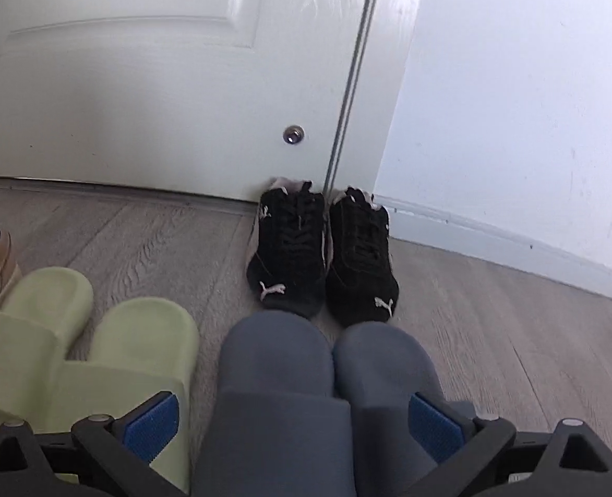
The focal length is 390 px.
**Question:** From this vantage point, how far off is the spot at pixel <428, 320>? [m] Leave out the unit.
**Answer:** 0.474

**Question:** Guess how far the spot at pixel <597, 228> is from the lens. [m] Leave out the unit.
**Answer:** 0.631

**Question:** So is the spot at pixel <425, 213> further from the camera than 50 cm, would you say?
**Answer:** Yes

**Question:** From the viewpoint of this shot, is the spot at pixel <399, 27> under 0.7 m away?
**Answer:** Yes

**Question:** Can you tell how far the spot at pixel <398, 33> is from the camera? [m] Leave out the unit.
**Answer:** 0.507

